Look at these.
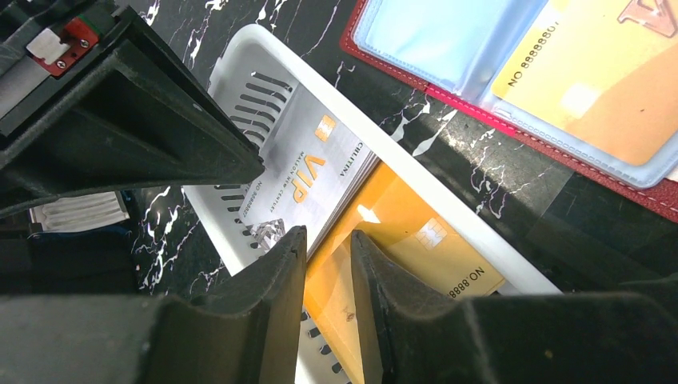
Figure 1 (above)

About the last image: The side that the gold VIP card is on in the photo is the right.
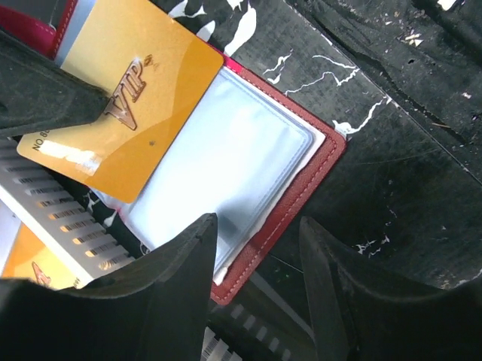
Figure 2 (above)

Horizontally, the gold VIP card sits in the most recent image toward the left.
